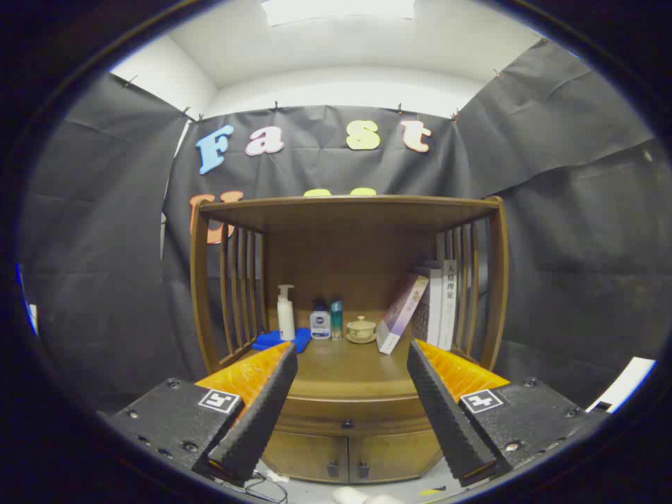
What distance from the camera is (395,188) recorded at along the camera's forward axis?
1.057m

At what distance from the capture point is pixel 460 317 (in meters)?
0.480

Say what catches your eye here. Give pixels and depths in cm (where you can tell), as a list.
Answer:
- lidded cup (361, 329): 60.3 cm
- wooden cabinet (351, 435)
- pump bottle (286, 313): 62.4 cm
- worktop (351, 365): 47.2 cm

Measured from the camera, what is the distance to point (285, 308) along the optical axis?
62.6 centimetres

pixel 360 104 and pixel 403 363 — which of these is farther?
pixel 360 104

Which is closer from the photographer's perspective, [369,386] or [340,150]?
[369,386]

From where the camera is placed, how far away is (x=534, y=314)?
2.074ft

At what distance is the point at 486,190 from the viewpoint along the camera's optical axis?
3.092ft

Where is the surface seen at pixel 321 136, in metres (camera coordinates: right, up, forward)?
(-0.091, 0.709, 1.064)

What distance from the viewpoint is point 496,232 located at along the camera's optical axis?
0.329m

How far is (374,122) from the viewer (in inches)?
42.54

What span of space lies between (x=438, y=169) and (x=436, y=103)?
65.9 cm

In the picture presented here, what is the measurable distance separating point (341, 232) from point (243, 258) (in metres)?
0.308

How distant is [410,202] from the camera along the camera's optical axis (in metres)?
0.337

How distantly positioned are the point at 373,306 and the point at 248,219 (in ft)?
1.557

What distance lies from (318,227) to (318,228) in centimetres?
1.4

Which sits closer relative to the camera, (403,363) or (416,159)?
(403,363)

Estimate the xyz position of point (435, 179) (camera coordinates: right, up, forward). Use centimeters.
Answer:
(52.1, 44.7, 105.8)
